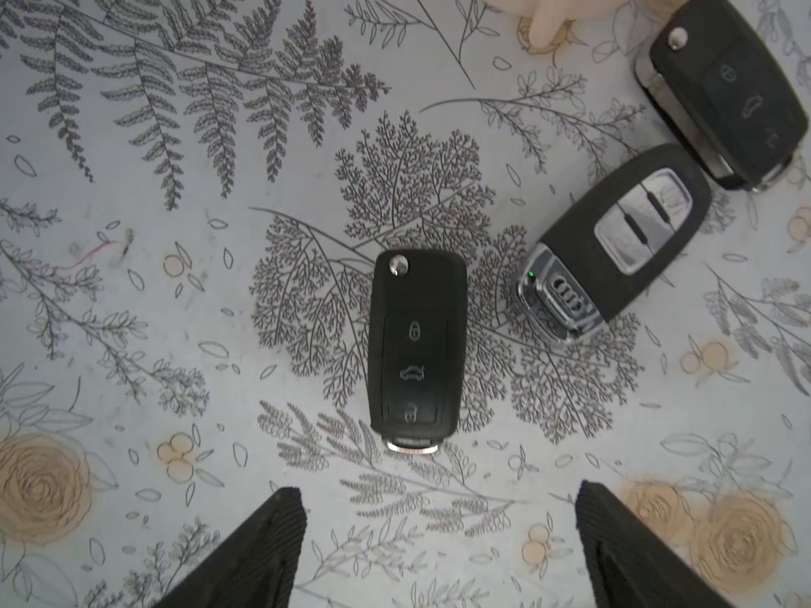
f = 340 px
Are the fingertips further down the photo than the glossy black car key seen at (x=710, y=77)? Yes
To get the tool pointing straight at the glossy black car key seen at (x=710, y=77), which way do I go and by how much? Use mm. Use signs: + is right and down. (96, -101)
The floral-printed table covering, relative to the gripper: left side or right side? left
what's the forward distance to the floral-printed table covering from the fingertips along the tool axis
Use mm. 72
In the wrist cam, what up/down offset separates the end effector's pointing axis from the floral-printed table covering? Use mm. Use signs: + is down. -77
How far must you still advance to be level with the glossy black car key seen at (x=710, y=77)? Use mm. 78
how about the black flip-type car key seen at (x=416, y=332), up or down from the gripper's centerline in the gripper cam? up
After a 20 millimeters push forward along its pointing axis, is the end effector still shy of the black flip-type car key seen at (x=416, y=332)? Yes
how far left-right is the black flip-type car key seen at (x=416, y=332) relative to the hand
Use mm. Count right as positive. -6
